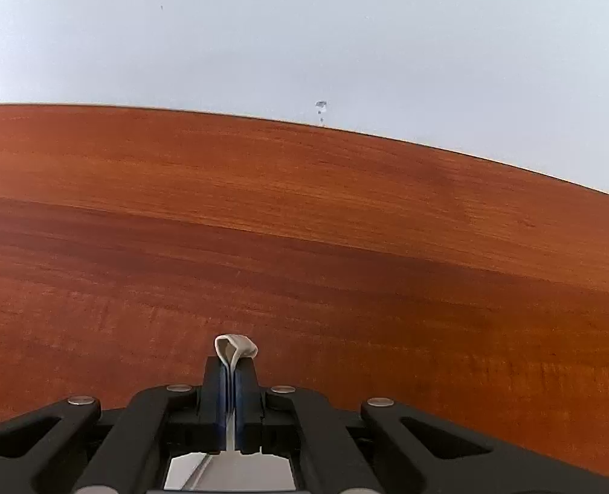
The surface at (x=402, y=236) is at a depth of 10.8 in.
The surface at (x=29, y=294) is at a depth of 8.9 in.
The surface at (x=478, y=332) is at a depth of 9.6 in.
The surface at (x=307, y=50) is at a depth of 10.9 in.
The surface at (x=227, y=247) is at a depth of 10.1 in.
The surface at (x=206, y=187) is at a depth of 11.0 in.
